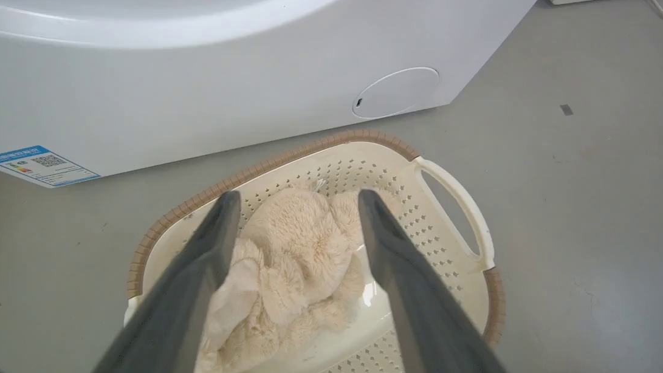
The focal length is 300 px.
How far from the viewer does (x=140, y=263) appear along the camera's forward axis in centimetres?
24.9

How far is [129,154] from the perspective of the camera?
0.36m

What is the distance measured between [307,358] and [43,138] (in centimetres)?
38.9

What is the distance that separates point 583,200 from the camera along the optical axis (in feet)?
1.55

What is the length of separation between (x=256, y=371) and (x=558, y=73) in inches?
26.86

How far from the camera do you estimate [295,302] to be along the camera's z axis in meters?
0.26

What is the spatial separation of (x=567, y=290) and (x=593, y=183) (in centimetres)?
17.9

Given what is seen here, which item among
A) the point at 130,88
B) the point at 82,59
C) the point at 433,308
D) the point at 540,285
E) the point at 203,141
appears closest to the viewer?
the point at 433,308

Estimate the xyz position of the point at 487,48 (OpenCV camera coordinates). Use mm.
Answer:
(181, -160, 353)

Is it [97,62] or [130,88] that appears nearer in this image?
[97,62]

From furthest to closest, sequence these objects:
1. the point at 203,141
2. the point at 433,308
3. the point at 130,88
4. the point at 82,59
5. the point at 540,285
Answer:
the point at 540,285 → the point at 203,141 → the point at 130,88 → the point at 82,59 → the point at 433,308

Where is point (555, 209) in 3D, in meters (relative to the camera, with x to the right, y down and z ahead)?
(0.333, 0.035, 0.465)

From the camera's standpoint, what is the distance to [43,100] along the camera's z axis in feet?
0.76

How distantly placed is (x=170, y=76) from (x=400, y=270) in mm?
270

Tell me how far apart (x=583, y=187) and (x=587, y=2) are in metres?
0.41

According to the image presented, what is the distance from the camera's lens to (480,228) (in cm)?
26.4

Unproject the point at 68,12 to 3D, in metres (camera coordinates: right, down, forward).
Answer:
(-0.188, -0.126, 0.188)

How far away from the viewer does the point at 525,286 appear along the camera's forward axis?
0.43 metres

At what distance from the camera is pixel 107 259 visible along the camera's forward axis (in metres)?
0.39

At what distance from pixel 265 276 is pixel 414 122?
13.75 inches

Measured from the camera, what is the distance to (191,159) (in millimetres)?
434

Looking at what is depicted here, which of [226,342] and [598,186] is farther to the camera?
[598,186]

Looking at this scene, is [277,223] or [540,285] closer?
[277,223]
